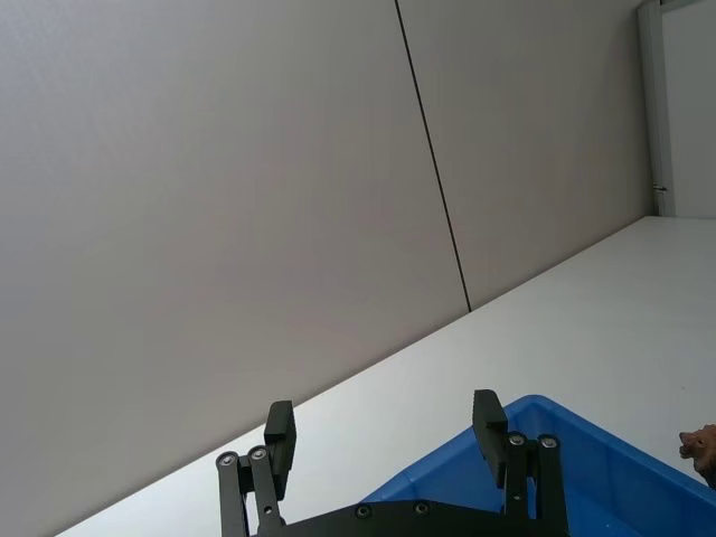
what depth is the point at (603,350) at
Answer in cm. A rough figure will do. Number only.
49
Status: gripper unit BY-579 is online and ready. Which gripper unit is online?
The gripper unit online is BY-579.
Of the point at (156,232) and the point at (599,235), which is a longer way from the camera?
point at (599,235)
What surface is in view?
It is a plain white, flat surface.
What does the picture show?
A black two-fingered gripper is seen over a blue plastic bin, with a brown object at the right edge and pale panels behind.
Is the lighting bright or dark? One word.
Bright
Please tell me the depth of the point seen at (225,224) as seen from the camera. Answer in cm. A rough figure will do. Number only.
48
